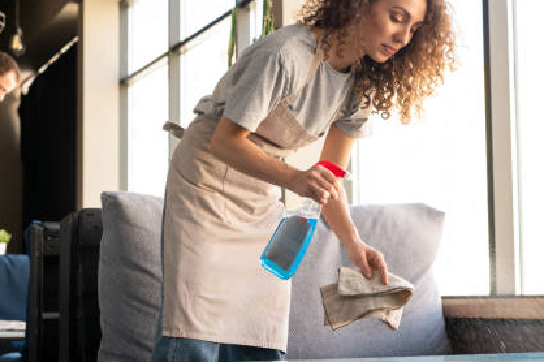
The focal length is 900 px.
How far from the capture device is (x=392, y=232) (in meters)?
2.56

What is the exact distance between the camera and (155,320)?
2.23 metres

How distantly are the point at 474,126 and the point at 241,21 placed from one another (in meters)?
2.11

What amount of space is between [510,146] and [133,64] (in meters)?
4.35

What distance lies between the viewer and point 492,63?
115 inches

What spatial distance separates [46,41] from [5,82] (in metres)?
4.37

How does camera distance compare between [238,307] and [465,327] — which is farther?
[465,327]

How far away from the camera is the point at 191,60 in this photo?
225 inches

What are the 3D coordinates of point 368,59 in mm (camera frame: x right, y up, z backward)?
(193, 243, -1804)

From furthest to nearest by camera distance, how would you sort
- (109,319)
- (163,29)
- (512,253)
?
(163,29)
(512,253)
(109,319)

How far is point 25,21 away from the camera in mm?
8360

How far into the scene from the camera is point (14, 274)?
4.39 m

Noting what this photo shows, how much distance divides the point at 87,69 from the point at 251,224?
5.16 m

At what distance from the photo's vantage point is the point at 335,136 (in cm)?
192

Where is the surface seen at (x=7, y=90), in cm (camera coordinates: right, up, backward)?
(-112, 38, -381)

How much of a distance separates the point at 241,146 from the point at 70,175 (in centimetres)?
588

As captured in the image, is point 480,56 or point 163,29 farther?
point 163,29

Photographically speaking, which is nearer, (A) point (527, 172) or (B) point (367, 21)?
(B) point (367, 21)

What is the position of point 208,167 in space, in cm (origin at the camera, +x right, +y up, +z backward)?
(-12, 3, -175)

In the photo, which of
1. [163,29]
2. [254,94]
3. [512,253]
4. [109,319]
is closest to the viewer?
[254,94]

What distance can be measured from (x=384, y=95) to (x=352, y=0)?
0.23 metres

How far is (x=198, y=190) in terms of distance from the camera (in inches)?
68.7

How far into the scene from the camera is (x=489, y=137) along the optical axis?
114 inches
